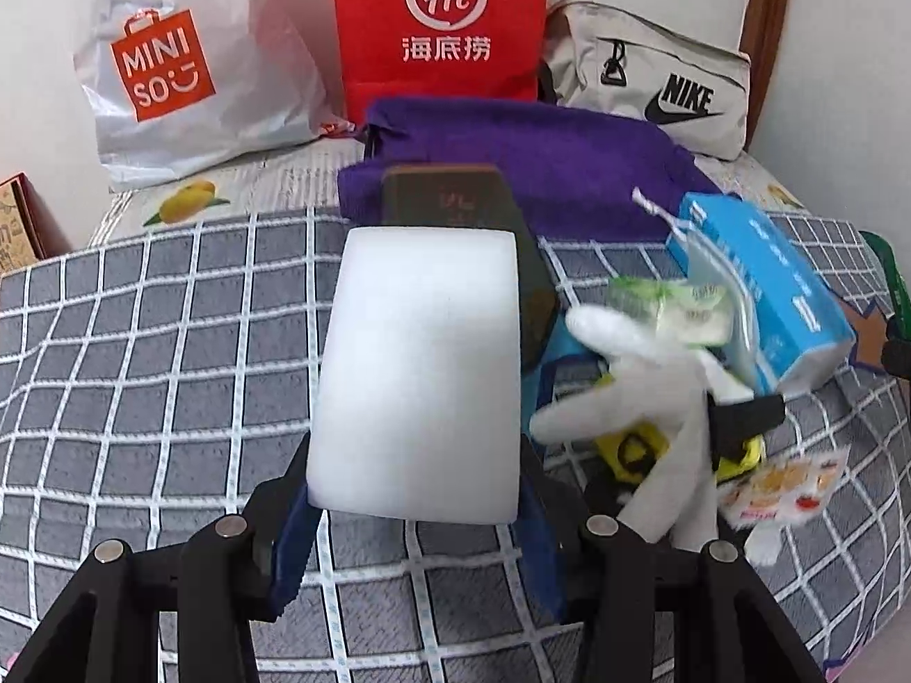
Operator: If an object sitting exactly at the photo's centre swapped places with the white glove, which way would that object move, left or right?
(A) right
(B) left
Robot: (A)
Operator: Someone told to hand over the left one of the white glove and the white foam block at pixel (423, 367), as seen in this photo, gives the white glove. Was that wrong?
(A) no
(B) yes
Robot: (B)
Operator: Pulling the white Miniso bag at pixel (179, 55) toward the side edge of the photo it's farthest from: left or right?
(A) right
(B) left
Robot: (A)
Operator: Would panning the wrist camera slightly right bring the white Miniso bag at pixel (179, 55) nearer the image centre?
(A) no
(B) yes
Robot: (A)
